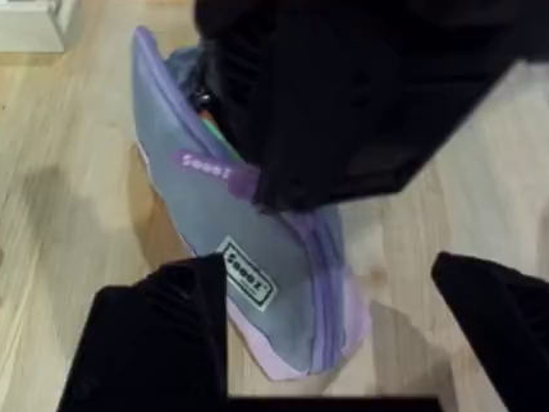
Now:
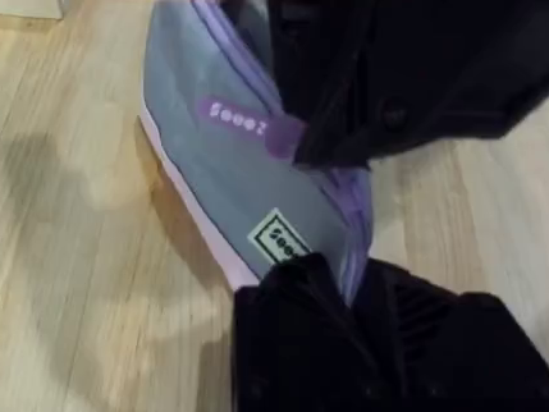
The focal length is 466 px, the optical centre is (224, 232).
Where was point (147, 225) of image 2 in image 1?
[148, 240]
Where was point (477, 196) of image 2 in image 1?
[453, 195]
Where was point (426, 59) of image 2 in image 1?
[301, 149]
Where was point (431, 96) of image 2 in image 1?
[308, 176]
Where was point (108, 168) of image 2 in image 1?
[112, 190]
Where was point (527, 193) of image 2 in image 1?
[502, 189]
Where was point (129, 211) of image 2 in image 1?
[132, 228]
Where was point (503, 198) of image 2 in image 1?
[478, 196]
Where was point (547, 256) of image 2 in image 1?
[518, 249]
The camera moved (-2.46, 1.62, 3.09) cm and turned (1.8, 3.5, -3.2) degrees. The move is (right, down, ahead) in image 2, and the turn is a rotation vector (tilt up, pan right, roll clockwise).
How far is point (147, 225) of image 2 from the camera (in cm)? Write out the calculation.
Same point in image 1: (148, 240)
Lens distortion: small
Corrected for the turn = (148, 240) rotated by (-1.8, -3.5, 3.2) degrees = (118, 250)
Disparity in x = 118 - 147 = -29 px
Pixels from centre = 118 - 224 = -106 px
Depth = (focal length * move right - pixels from centre * move ahead) / disparity = (466 * (-2.46) - (-106) * 3.09) / (-29) = (-1146.36 - (-327.54)) / (-29) = -818.82 / (-29) = 28.2 cm
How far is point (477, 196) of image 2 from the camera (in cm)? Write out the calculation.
Same point in image 1: (453, 195)
Lens distortion: small
Corrected for the turn = (453, 195) rotated by (-1.8, -3.5, 3.2) degrees = (420, 222)
Disparity in x = 420 - 477 = -57 px
Pixels from centre = 420 - 224 = 196 px
Depth = (focal length * move right - pixels from centre * move ahead) / disparity = (466 * (-2.46) - 196 * 3.09) / (-57) = (-1146.36 - 605.64) / (-57) = -1752 / (-57) = 30.7 cm
